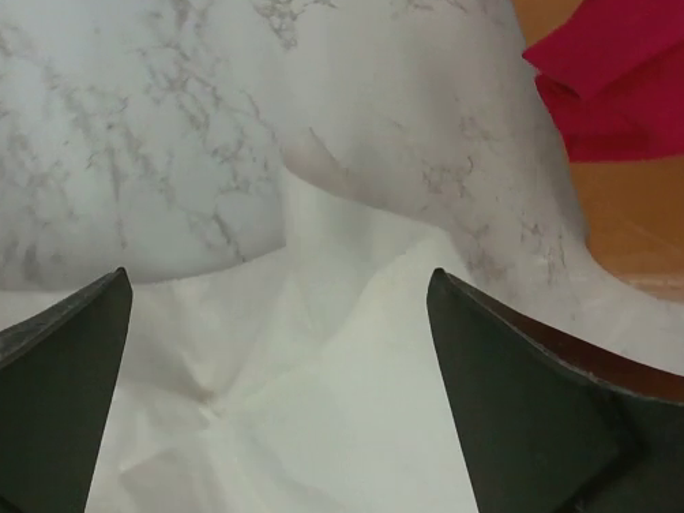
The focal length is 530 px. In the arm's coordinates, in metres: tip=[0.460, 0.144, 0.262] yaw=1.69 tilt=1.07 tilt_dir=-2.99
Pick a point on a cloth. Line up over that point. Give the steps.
Cloth: pixel (630, 81)
Where the gripper would land: (302, 309)
Offset right in the picture ~ 0.144 m
Offset up in the picture ~ 0.089 m
Picture right, in the arm's axes = (cos(yaw), sin(yaw)) = (cos(1.69), sin(1.69)) = (-0.119, 0.993)
Picture up, in the arm's axes = (-sin(yaw), cos(yaw)) = (-0.993, -0.119)
Move = offset right * picture right + offset up * picture up = 0.144 * (-0.119, 0.993) + 0.089 * (-0.993, -0.119) = (-0.106, 0.132) m
Target = tip + move = (0.460, 0.144) + (-0.106, 0.132) = (0.354, 0.276) m
Length of the move = sqrt((-0.106)**2 + 0.132**2) = 0.169 m
Lined up already (within 0.02 m)? 0.169 >= 0.02, so no
